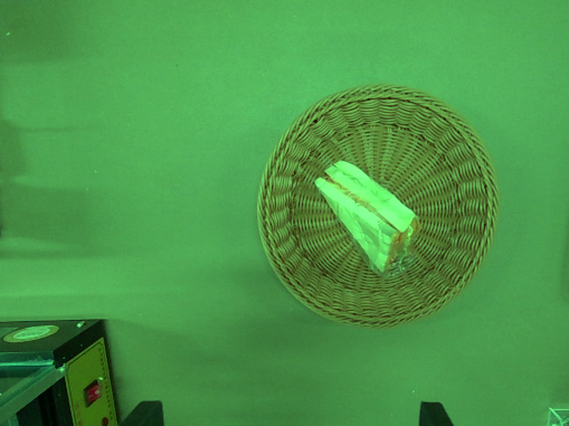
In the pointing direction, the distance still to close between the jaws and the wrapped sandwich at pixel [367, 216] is 32.7 centimeters.
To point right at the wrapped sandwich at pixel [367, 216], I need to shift 5.8 centimeters to the right and 5.8 centimeters up.
